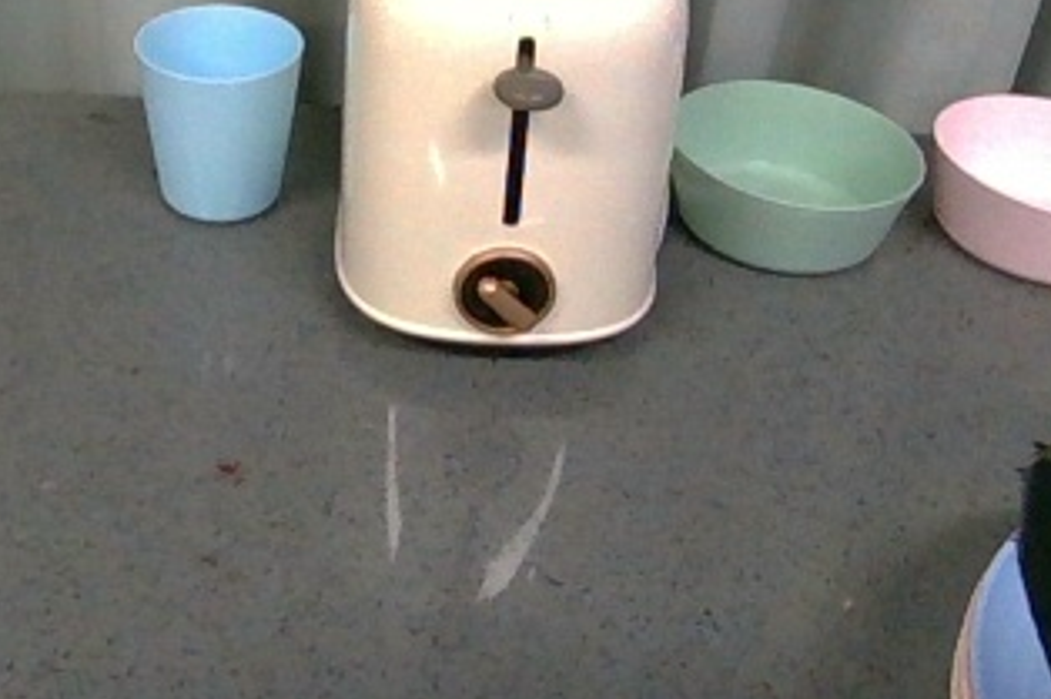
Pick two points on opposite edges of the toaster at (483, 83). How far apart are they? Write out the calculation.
Actual size ≈ 12.5 cm
Edge pixels: (346, 73), (676, 97)
Size in pixels = √((676 - 346)² + (97 - 73)²) = 331 px
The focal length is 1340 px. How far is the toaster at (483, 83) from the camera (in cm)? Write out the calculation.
Depth = focal length · actual size / size in pixels = 1340 · 12.5 / 331 = 50.6 cm
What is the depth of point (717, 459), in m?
0.51
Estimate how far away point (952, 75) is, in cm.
70.2
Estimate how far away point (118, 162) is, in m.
0.69
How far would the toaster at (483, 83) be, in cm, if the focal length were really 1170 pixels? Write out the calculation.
Depth = focal length · actual size / size in pixels = 1170 · 12.5 / 331 = 44.2 cm
